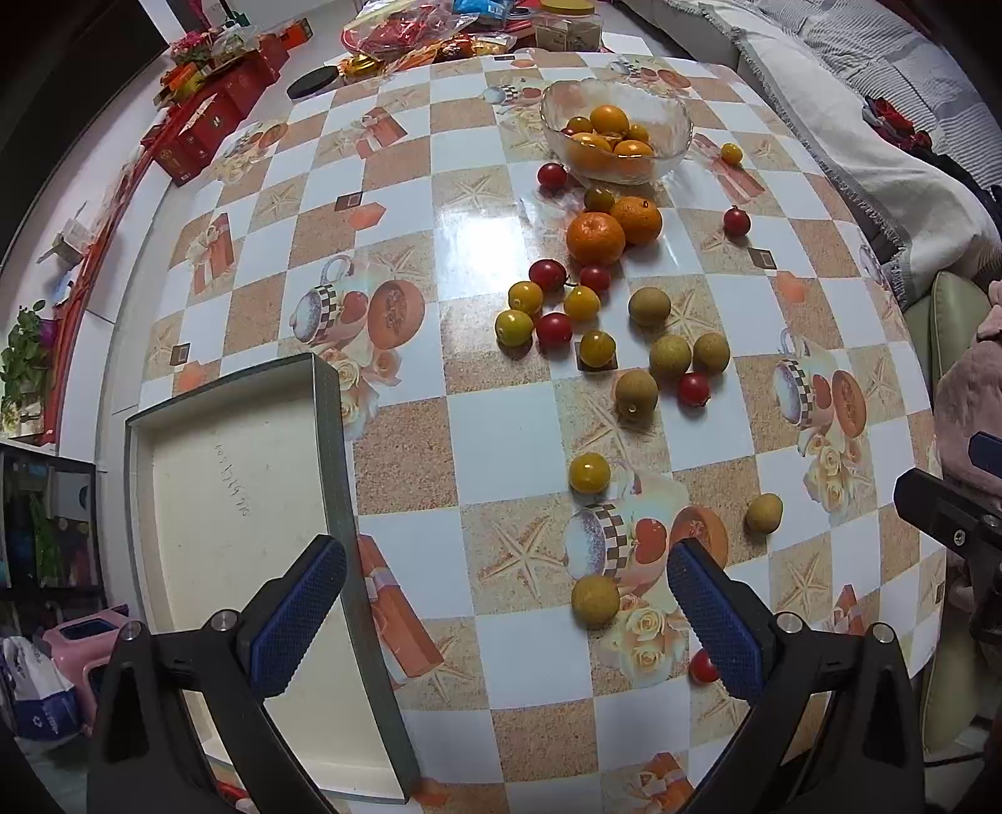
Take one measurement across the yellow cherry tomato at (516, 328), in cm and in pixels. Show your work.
Physical span ≈ 2.2 cm
Endpoints: (495, 328), (533, 328)
Span in the image = 533 - 495 = 38 px
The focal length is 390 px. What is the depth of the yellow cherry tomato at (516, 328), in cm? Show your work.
Distance = focal length * physical span / span in the image = 390 * 2.2 / 38 = 22.6 cm
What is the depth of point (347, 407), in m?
0.235
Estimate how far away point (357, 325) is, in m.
0.246
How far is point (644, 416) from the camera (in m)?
0.209
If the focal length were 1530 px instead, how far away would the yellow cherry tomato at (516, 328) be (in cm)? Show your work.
Distance = focal length * physical span / span in the image = 1530 * 2.2 / 38 = 88.6 cm
